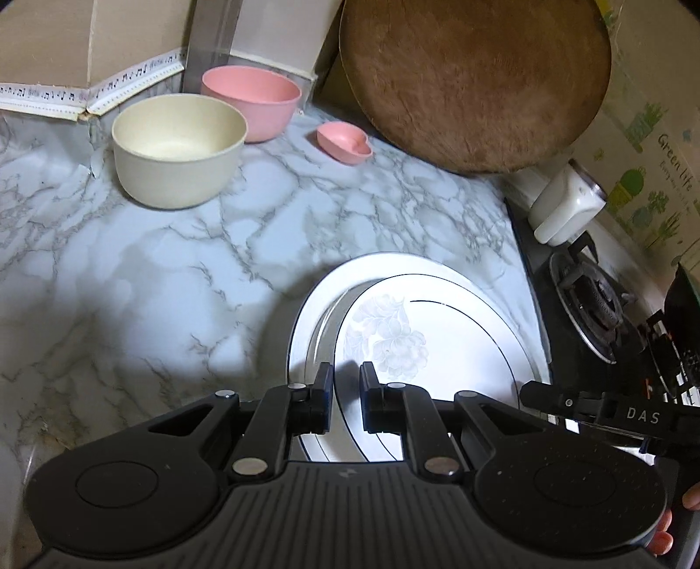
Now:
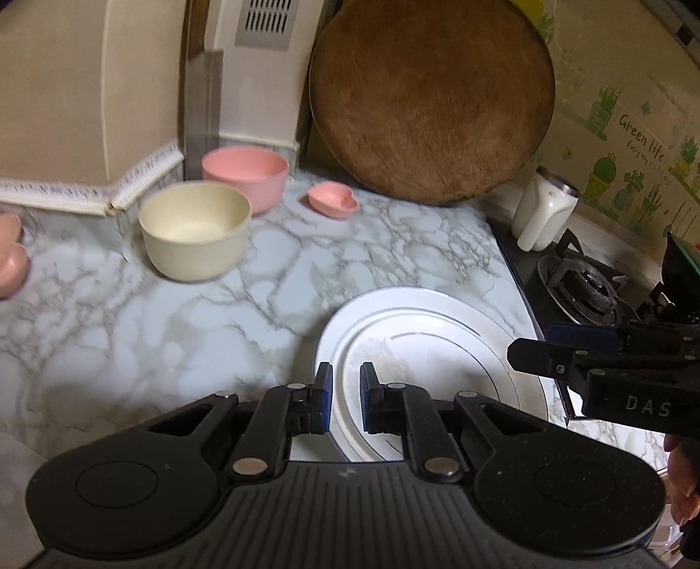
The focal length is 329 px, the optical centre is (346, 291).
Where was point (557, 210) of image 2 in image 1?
[583, 209]
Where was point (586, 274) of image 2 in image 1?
[598, 283]
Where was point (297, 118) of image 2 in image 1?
[320, 48]
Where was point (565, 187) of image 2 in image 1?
[596, 187]
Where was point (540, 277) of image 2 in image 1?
[552, 276]
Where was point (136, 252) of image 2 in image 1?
[106, 167]
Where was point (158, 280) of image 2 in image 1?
[123, 203]
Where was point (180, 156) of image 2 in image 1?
[180, 66]
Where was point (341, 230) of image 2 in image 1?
[348, 175]
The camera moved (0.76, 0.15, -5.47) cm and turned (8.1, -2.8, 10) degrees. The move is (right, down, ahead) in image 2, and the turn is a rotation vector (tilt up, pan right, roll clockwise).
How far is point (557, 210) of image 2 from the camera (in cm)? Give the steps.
Match in image 1: (583, 209)
Lens distortion: too large to triangulate
Depth by eye ≈ 42.6 cm
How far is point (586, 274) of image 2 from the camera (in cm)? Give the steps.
Match in image 1: (598, 283)
Lens distortion: too large to triangulate
Depth by eye ≈ 43.0 cm
